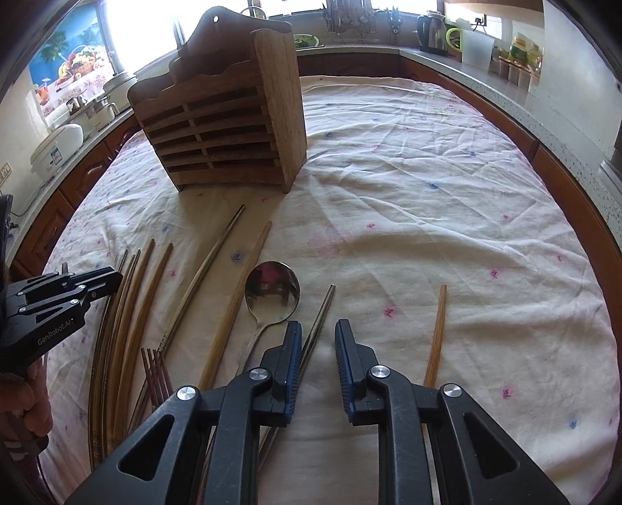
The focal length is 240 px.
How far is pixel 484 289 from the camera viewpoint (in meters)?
0.125

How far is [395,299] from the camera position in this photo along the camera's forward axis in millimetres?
133

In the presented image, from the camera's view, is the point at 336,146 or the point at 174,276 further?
the point at 336,146

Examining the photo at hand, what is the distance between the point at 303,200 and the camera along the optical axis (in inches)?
7.38

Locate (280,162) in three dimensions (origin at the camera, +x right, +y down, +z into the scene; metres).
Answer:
(-0.028, -0.082, 0.174)

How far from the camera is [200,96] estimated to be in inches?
5.12

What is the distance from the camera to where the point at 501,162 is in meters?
0.196

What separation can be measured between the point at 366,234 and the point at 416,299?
57 mm

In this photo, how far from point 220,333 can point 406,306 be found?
11.0cm

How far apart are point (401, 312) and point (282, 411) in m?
0.088

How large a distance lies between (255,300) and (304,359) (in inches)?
1.71

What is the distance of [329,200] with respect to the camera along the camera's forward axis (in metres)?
0.184

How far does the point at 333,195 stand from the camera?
187 millimetres

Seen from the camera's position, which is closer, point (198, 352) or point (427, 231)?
point (198, 352)

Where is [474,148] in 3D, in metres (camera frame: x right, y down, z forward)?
(0.191, -0.143, 0.216)

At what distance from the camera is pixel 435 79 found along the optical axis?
49.9 cm

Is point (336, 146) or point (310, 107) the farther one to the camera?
point (310, 107)

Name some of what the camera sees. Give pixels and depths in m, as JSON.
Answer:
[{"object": "spoon", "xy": [271, 291], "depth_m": 0.132}]
